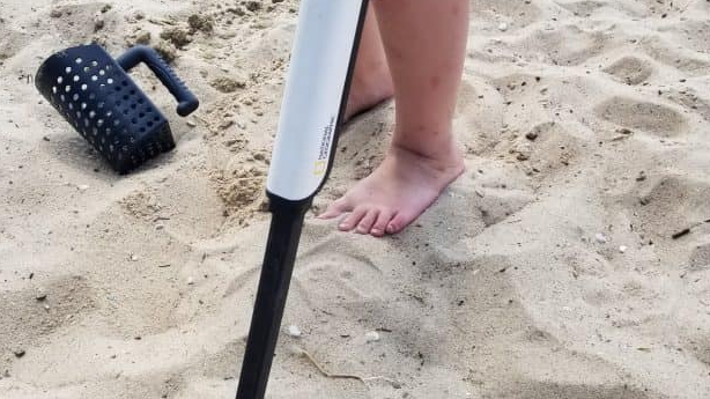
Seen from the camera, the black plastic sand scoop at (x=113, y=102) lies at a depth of 157 cm.
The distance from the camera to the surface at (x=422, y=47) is 138 cm.
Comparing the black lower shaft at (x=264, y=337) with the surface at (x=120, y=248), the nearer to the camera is the black lower shaft at (x=264, y=337).
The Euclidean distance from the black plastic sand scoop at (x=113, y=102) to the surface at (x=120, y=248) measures 21 cm.
